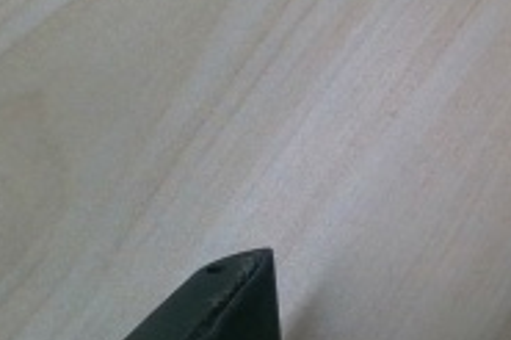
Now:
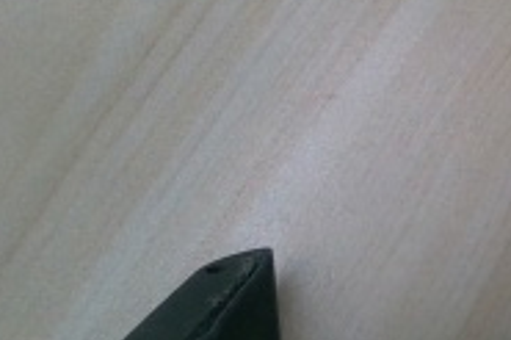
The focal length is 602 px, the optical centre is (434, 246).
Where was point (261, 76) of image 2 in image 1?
[334, 95]
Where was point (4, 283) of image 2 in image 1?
[113, 268]
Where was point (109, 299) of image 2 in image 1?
hidden
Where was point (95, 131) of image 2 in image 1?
[191, 140]
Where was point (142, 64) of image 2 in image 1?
[232, 83]
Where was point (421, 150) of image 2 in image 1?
[472, 164]
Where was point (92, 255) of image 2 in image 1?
[187, 247]
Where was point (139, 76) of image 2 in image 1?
[229, 93]
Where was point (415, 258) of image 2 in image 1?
[466, 259]
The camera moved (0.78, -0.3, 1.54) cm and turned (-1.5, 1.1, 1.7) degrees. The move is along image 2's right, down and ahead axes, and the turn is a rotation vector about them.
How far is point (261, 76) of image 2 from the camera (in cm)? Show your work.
In image 1: (334, 95)
Lens distortion: small
Corrected for the turn = (334, 95) rotated by (1.5, -1.1, -1.7) degrees = (317, 81)
Parallax in x = 317 - 261 = 56 px
Pixels from centre = 317 - 434 = -117 px
Depth = (focal length * move right - pixels from centre * move ahead) / parallax = (602 * 0.78 - (-117) * 1.54) / 56 = (469.56 - (-180.18)) / 56 = 649.74 / 56 = 11.6 cm
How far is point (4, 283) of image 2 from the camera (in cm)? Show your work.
In image 1: (113, 268)
Lens distortion: too large to triangulate
Depth by eye ~ 10.2 cm
